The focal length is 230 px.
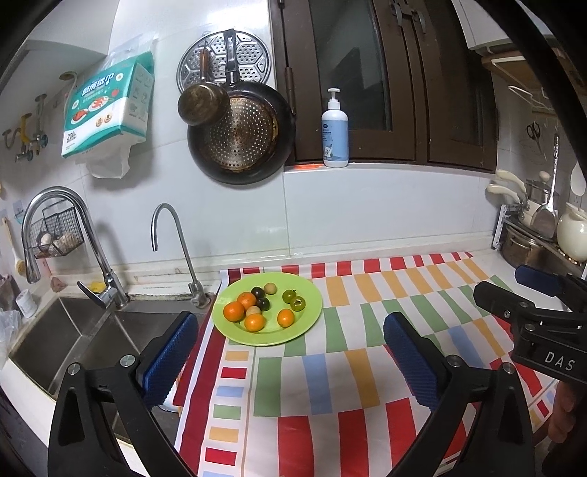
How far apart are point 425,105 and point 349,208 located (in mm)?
388

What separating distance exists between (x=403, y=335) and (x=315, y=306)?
0.34 m

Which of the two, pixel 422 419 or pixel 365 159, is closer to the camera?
pixel 422 419

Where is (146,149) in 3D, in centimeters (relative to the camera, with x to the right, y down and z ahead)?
(-34.1, -23.7, 41.4)

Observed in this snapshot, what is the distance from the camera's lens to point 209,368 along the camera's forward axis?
12.49 inches

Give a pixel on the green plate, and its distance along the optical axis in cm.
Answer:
[312,312], 40.9 cm

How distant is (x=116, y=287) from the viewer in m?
0.47

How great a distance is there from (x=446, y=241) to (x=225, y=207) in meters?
0.61

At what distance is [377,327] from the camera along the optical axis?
0.37 meters

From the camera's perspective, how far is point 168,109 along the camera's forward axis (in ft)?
1.24

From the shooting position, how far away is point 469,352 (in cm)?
27.0

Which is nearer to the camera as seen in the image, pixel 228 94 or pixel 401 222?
pixel 228 94

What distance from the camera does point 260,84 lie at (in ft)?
1.18

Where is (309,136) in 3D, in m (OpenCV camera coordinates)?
(0.044, -0.273, 0.495)

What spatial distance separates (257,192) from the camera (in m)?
0.48

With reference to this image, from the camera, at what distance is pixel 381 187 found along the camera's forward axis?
0.49 meters

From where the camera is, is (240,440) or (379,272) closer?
(240,440)

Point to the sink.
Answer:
(92,330)

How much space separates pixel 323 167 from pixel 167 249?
0.45 m
